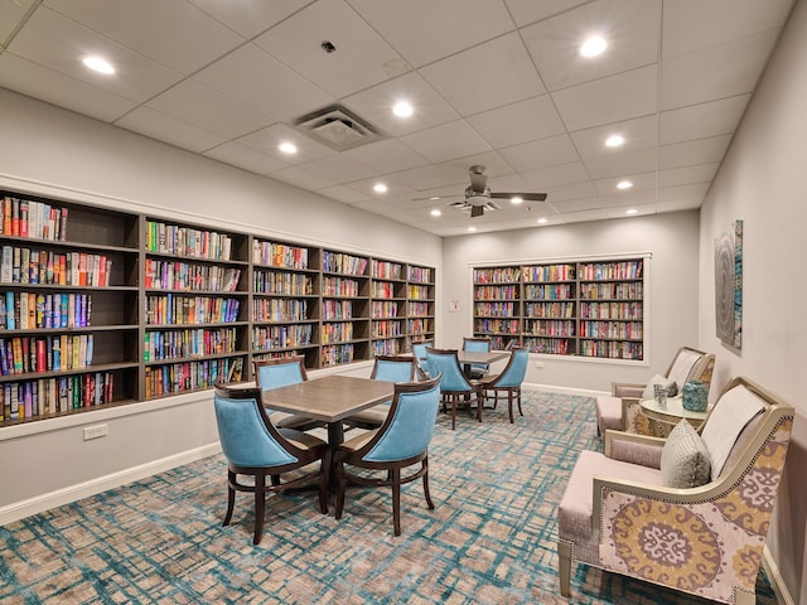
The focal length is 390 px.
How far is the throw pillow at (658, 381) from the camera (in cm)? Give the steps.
Opposite edges: (644, 389), (678, 386)
True size ≈ 30.0 cm
Size in the image = √((678 - 644)² + (389 - 386)²) = 34 px
Distance = focal length × true size / size in the image = 390 × 30.0 / 34 = 344.1 cm
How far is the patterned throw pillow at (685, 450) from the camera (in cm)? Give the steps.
Opposite edges: (685, 420), (685, 488)
True size ≈ 31.5 cm
Size in the image = 488 - 420 = 68 px
Distance = focal length × true size / size in the image = 390 × 31.5 / 68 = 180.7 cm
